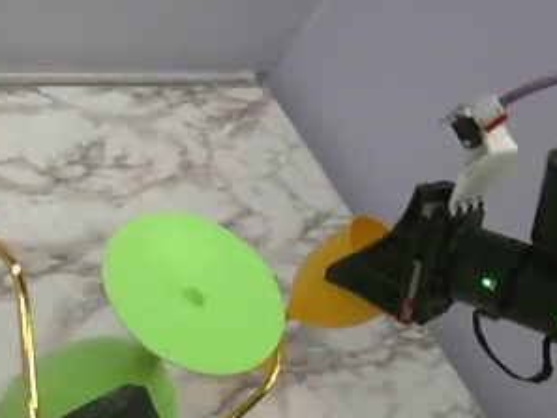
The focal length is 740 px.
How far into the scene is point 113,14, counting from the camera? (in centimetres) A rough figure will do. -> 84 cm
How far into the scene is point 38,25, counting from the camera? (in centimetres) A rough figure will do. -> 79 cm
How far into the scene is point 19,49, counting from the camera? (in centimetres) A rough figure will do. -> 81 cm
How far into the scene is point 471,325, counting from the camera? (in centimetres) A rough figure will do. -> 94 cm
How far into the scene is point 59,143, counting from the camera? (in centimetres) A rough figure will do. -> 80 cm
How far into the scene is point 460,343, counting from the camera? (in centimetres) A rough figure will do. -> 95 cm
